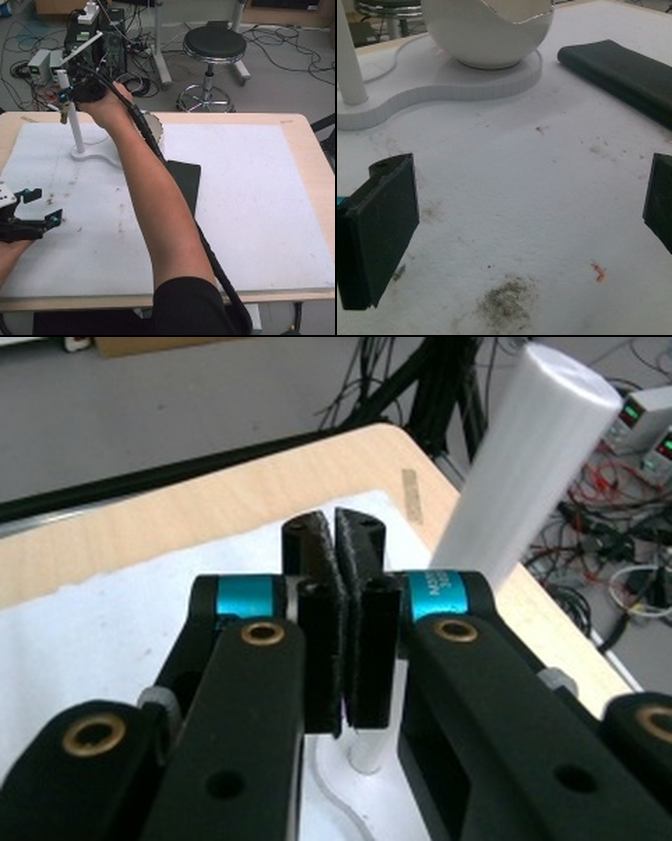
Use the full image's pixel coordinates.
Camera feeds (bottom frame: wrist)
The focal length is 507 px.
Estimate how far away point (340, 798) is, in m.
0.28
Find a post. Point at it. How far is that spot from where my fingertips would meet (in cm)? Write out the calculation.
Where the fingertips would meet: at (327, 611), depth ≈ 11.2 cm
Post: at (528, 454), depth ≈ 9.7 cm
Ahead = object depth - fingertip depth = 9.7 - 11.2 = -1.5 cm
Right of the fingertips ≈ 3.8 cm
Down from the fingertips ≈ -3.1 cm
Total distance = √(ahead² + right² + down²) = √((-1.5)² + 3.8² + (-3.1)²) = 5.1 cm
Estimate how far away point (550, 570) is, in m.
1.19
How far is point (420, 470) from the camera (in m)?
0.47
